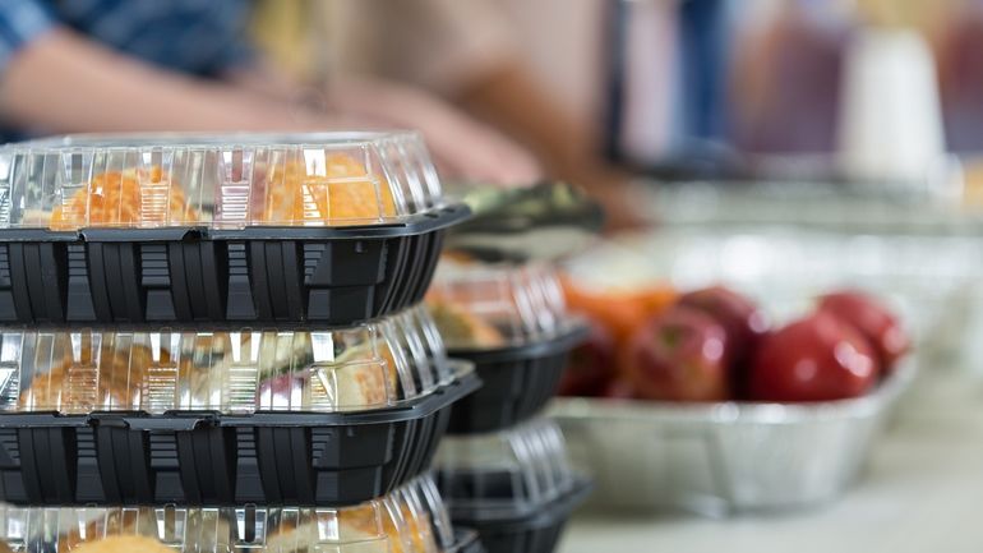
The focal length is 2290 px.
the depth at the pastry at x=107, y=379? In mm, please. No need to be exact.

1027 millimetres.

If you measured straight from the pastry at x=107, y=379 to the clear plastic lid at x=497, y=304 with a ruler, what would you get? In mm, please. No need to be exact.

256 millimetres.

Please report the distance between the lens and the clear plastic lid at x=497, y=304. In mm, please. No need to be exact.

1210 millimetres.

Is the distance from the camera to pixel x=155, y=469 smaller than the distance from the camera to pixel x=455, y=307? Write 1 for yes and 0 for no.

1

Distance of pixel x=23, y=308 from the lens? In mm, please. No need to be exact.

1028 millimetres.

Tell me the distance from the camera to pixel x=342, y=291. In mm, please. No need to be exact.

1020 millimetres.

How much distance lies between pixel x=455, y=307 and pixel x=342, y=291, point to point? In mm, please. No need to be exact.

191 millimetres.

